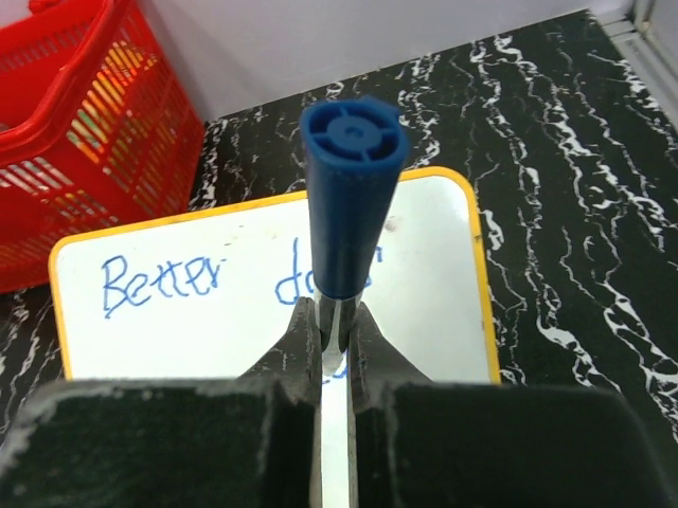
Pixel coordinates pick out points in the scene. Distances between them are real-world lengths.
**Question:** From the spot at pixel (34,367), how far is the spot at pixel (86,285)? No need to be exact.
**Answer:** 30cm

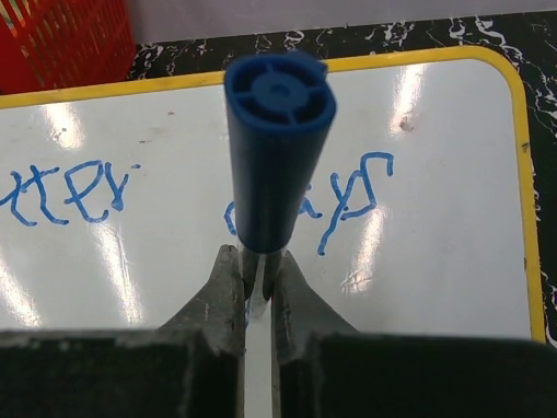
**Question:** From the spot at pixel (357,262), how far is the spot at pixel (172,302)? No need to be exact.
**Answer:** 9cm

